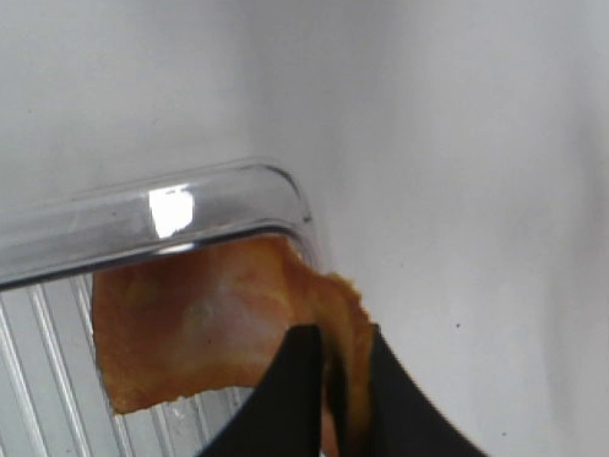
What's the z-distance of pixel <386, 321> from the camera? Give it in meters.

0.183 m

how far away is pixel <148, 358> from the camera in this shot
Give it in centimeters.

16.7 cm

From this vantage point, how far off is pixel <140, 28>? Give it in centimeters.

16.1 cm

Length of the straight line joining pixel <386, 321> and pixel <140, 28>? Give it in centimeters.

10.8 cm

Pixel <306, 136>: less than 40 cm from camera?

yes

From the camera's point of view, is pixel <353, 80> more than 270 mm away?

no

